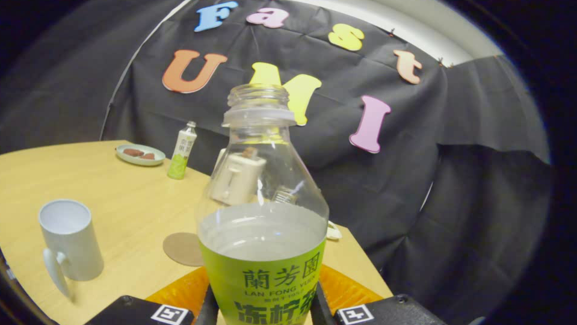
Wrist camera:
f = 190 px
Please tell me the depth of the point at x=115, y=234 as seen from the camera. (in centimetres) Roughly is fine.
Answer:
roughly 20 cm
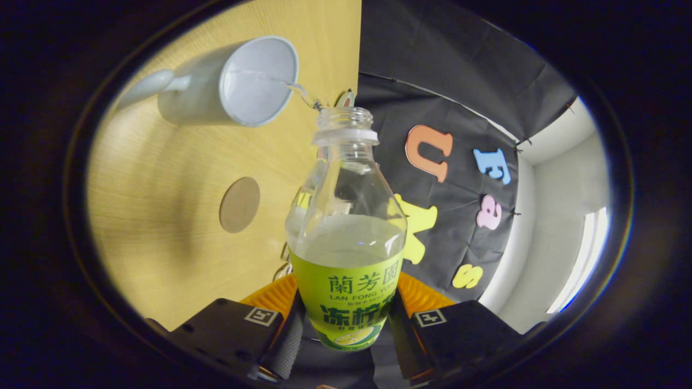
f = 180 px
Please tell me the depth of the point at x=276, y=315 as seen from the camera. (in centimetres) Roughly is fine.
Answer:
roughly 7 cm
